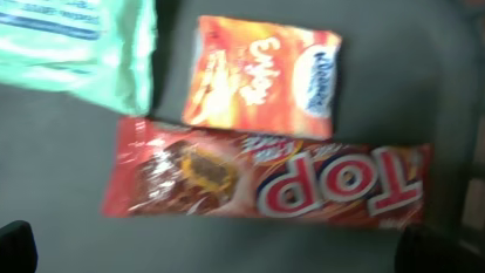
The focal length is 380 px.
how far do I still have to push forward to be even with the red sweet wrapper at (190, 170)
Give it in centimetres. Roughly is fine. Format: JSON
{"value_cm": 9}
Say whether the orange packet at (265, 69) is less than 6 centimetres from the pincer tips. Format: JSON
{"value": false}
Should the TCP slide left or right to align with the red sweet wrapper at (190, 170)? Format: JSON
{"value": "left"}
